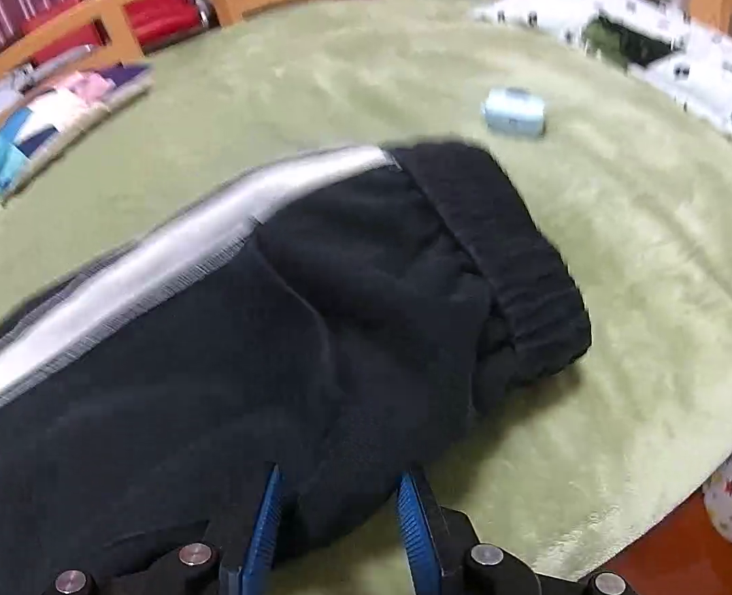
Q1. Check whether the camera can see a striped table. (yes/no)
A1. No.

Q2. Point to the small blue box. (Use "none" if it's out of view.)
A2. (513, 113)

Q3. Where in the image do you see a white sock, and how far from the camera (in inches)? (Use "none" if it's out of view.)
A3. none

